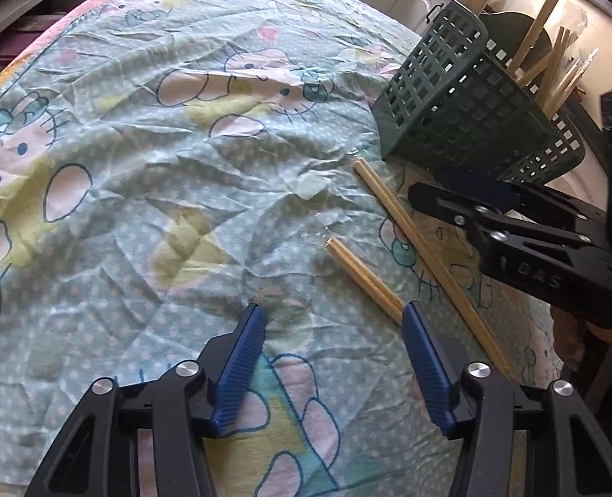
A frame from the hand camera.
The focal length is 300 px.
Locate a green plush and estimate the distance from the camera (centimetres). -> I can't find the green plush in this picture.
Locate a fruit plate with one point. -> I don't see any fruit plate in this image.
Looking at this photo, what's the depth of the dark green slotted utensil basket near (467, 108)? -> 16.7 centimetres
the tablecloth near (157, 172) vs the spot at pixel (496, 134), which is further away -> the spot at pixel (496, 134)
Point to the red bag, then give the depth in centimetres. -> I can't answer that: there isn't a red bag in the photo.
